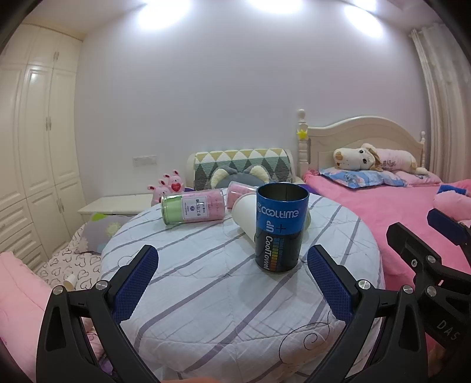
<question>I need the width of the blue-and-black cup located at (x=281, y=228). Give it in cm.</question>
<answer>6.0 cm</answer>
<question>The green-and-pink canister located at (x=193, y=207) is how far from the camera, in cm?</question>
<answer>36.3 cm</answer>
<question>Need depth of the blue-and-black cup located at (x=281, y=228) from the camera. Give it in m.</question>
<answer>0.197 m</answer>
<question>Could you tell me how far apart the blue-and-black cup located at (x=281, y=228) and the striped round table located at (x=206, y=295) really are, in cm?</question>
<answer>11.8 cm</answer>
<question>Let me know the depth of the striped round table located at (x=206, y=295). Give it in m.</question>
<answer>0.190 m</answer>
